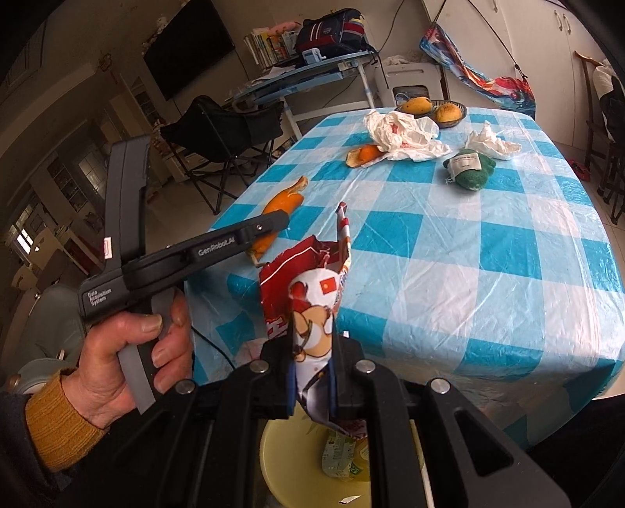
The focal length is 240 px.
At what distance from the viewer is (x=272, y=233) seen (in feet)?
0.658

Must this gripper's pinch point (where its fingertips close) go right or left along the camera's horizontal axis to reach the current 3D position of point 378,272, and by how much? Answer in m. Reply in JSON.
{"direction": "right", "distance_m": 0.048}

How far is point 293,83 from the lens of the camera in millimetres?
1005

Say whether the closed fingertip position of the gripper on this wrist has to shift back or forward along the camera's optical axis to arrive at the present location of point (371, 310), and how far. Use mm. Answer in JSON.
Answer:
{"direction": "forward", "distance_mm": 26}

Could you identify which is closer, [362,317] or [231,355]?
[362,317]

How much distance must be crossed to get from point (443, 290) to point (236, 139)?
1107 millimetres

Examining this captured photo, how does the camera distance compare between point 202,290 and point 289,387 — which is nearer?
point 289,387

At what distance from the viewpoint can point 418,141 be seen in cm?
27.4

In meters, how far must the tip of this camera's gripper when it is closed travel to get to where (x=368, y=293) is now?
0.055

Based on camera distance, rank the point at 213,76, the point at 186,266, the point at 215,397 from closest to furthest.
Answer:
the point at 215,397
the point at 186,266
the point at 213,76

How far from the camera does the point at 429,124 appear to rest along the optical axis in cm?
28.3

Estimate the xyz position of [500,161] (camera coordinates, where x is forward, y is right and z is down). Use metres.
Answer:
(0.210, 0.235, -0.126)

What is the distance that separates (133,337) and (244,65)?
2.054 metres

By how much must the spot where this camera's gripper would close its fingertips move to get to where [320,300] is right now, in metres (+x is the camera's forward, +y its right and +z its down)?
(-0.042, 0.002, -0.023)

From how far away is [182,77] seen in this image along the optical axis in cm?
157.9

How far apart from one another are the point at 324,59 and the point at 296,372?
1.212 metres

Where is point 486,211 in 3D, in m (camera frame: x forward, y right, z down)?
(0.174, 0.160, -0.047)

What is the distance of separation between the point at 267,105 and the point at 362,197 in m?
1.486

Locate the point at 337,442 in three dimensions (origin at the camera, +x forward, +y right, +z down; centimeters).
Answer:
(37.4, 5.0, 35.6)

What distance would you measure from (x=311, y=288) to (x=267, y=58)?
1.695 meters

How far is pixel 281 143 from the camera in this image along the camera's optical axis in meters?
1.541

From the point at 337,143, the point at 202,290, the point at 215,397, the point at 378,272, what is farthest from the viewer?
the point at 337,143

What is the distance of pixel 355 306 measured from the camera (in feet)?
0.533

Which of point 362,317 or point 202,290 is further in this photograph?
point 202,290

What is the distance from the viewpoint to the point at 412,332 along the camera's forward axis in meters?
0.136

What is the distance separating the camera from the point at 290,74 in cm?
89.7

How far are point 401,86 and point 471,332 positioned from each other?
1332 millimetres
